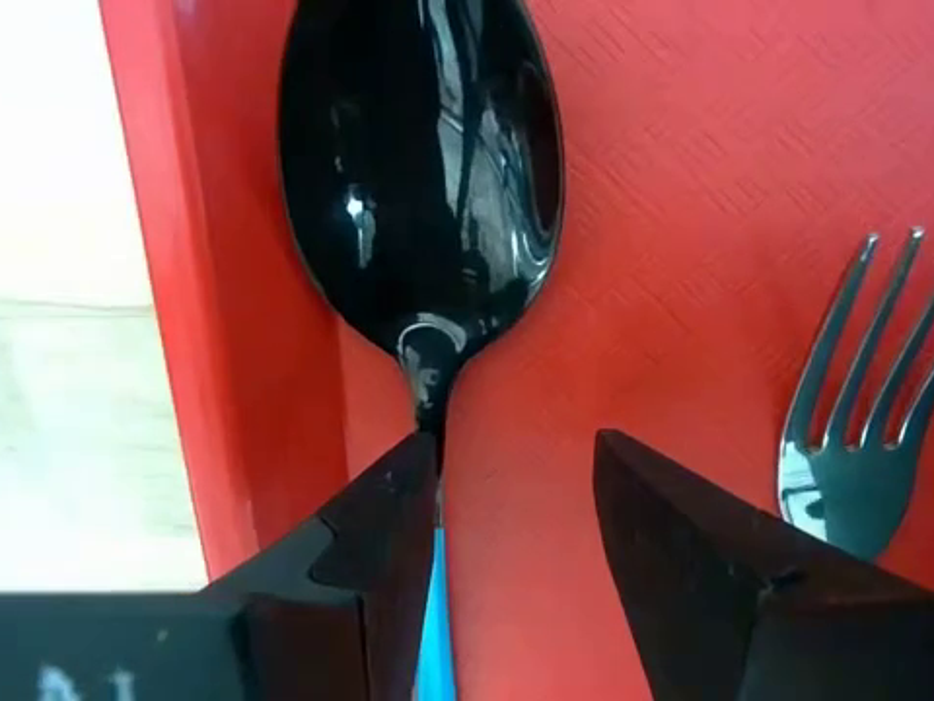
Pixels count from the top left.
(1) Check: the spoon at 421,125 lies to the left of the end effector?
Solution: Yes.
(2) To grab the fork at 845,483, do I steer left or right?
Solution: Easy: right.
